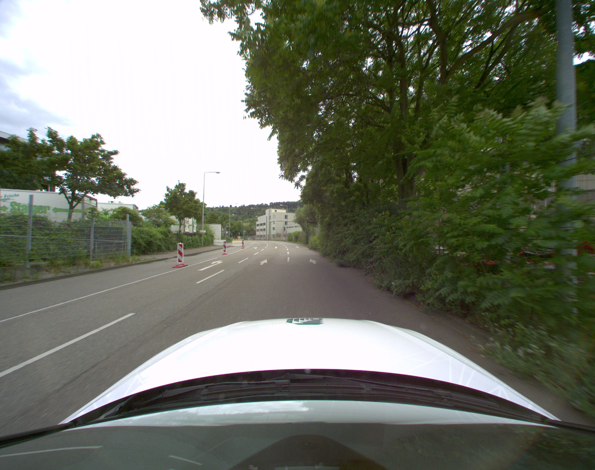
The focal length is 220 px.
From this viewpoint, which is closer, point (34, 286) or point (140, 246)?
point (34, 286)

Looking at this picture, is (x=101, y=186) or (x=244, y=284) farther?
(x=101, y=186)

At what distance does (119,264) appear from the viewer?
40.1ft

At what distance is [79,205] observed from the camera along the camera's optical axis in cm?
1625

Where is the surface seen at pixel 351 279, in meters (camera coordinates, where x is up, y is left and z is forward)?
(-1.59, -1.74, 7.80)

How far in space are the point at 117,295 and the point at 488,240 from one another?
27.4ft

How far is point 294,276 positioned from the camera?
8.74 m

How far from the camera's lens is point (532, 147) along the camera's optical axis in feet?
9.70

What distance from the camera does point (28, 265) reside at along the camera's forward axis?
27.2 feet

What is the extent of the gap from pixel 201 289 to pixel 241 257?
11.2 metres

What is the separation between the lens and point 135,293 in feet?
20.7

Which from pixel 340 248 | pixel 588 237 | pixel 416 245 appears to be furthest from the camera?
pixel 340 248

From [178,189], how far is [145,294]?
25.1 meters

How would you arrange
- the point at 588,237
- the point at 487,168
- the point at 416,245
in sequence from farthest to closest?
1. the point at 416,245
2. the point at 487,168
3. the point at 588,237

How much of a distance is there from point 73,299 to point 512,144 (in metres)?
9.59

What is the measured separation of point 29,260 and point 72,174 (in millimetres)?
8303

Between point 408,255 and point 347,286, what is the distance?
7.23ft

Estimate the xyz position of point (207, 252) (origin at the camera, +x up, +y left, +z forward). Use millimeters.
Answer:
(-2116, 10949, 25871)

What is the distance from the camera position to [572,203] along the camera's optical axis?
7.85 feet

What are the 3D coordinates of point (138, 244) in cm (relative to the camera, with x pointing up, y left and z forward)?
(-82, 1297, 1772)

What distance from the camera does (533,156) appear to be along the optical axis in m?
2.87

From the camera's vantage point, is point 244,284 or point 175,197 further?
point 175,197

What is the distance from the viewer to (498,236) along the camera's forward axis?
2.93 meters
